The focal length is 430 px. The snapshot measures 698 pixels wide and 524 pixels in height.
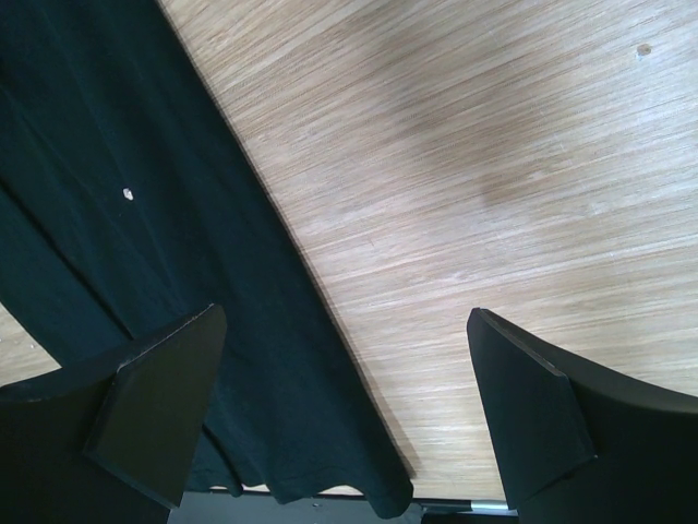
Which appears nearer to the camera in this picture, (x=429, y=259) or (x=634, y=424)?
(x=634, y=424)

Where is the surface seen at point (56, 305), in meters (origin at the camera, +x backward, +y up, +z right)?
(-0.326, -0.034, -0.227)

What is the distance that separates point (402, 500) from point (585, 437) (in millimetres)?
248

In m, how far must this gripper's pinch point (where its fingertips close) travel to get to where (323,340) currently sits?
0.106

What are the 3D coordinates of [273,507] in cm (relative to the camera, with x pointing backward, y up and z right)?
(-38.0, -22.0, -7.0)

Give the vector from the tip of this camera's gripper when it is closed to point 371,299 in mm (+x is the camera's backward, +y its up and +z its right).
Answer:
(-80, -2, 14)

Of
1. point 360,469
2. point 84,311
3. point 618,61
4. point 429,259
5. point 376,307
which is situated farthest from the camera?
point 84,311

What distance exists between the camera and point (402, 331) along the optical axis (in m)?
0.234

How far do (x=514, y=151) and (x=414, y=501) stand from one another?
0.263m

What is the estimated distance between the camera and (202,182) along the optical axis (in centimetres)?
22.2

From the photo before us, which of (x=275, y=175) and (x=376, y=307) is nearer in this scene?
(x=275, y=175)

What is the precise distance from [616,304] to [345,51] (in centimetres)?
15.8

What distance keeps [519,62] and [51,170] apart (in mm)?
262

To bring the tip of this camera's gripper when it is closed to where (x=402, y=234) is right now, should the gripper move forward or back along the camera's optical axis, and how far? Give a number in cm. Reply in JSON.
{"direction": "forward", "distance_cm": 5.4}

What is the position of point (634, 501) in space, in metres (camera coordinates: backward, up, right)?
(-0.066, -0.037, 0.044)

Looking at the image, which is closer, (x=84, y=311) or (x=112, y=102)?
(x=112, y=102)

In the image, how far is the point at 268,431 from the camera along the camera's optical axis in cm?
31.0

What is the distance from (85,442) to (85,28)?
8.06 inches

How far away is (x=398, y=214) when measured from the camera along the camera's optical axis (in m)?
0.199

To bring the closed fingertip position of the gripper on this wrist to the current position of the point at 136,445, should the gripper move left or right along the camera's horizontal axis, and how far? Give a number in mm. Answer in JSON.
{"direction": "left", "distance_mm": 43}

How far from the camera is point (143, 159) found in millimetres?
227

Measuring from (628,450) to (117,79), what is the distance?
0.243 metres

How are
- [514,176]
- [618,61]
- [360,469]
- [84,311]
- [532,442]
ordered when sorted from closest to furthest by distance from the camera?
[532,442], [618,61], [514,176], [360,469], [84,311]

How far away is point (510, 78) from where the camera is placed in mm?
156

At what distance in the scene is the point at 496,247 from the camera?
0.627ft

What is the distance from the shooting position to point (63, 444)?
0.067m

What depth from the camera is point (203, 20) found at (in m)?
0.182
